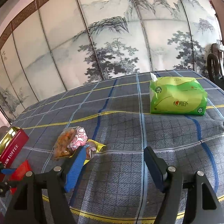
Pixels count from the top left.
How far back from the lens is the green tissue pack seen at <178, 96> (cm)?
18.4 cm or so.

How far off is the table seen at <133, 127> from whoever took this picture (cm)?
Looks like 20.3 cm.

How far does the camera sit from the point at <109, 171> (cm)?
14.3 cm or so.

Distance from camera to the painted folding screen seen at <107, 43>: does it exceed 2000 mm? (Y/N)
N

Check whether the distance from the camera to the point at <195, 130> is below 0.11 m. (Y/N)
N

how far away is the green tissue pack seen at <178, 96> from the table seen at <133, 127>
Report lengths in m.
Roughly 0.115 m in a straight line.

